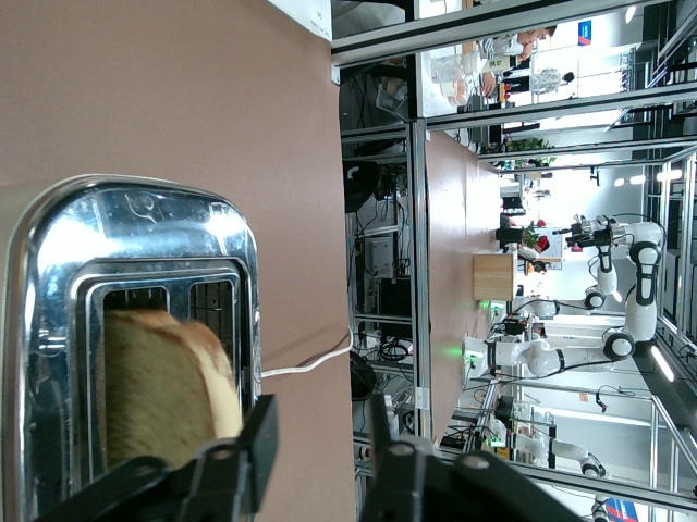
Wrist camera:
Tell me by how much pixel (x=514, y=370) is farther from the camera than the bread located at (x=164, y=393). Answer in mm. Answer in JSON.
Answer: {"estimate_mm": 1836}
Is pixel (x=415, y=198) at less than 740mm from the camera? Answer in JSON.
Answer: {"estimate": false}
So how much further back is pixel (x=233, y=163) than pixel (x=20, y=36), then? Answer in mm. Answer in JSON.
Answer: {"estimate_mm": 215}
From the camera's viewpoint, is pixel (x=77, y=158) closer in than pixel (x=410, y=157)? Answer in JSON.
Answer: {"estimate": true}
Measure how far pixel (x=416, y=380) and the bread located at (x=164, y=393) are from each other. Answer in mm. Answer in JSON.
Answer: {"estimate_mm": 1359}
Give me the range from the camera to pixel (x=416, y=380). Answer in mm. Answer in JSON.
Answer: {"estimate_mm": 1469}
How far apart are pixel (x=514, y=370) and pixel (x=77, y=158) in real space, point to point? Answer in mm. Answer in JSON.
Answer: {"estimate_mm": 2055}
